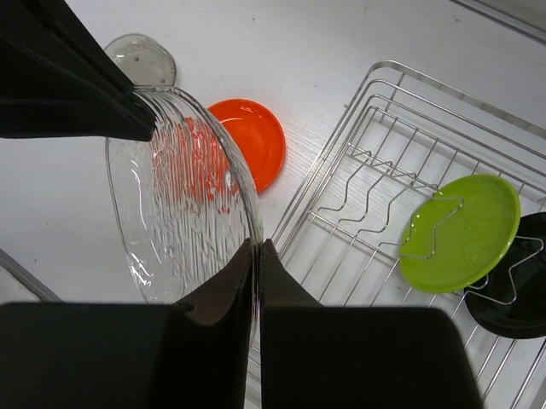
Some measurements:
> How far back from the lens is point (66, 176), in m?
~0.533 m.
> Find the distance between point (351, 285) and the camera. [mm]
~453 mm.
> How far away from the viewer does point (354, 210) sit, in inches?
~18.3 in.
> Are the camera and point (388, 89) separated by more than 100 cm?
No.
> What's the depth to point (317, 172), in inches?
~18.9 in.
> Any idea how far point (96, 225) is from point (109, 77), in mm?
~408 mm.
